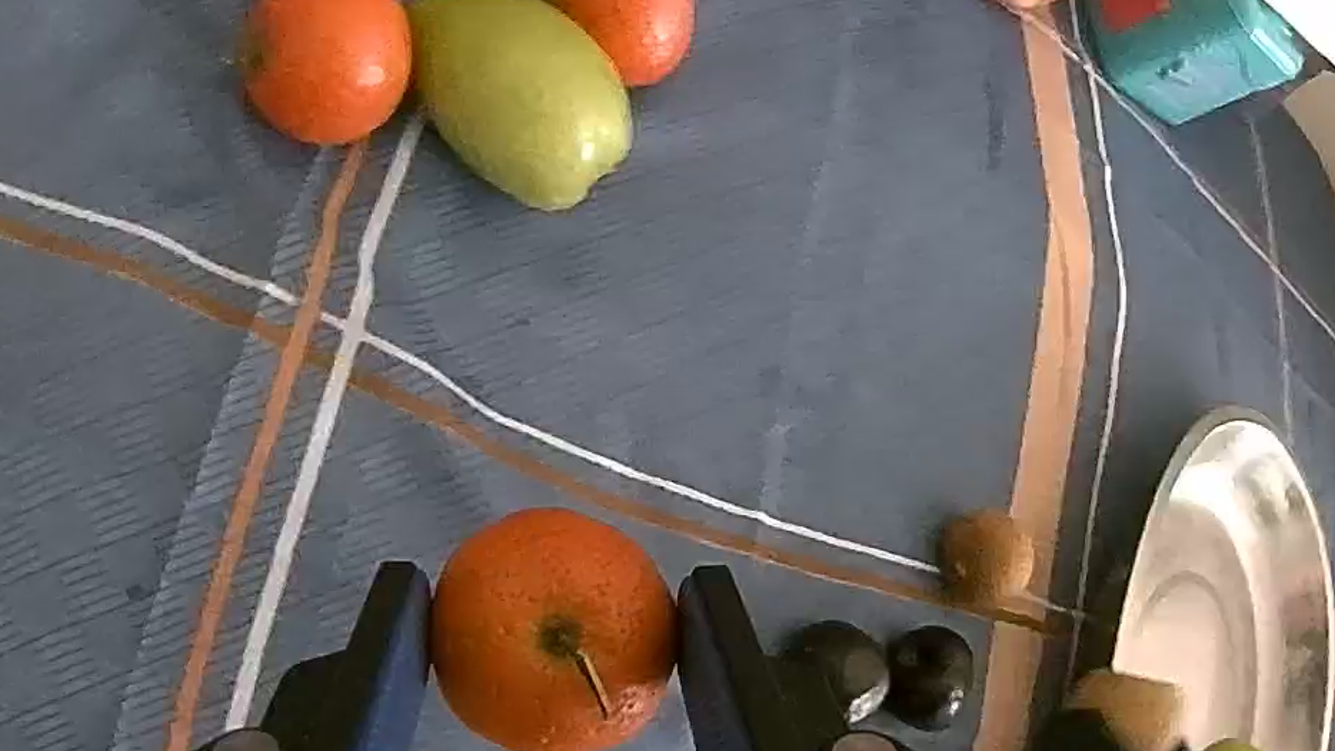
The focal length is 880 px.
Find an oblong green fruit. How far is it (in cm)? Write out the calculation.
Pixel: (516, 86)
Endpoints: (450, 146), (576, 25)
Apparent size = √((576 - 450)² + (146 - 25)²) = 175 px
True size ≈ 3.5 cm
Depth = focal length · true size / apparent size = 880 · 3.5 / 175 = 17.6 cm
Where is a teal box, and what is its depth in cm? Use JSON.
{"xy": [1175, 29], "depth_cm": 28.1}
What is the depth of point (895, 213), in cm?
23.2
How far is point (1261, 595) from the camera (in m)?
0.28
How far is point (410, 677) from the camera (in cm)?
10.2
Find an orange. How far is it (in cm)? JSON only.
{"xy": [556, 642], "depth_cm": 10.9}
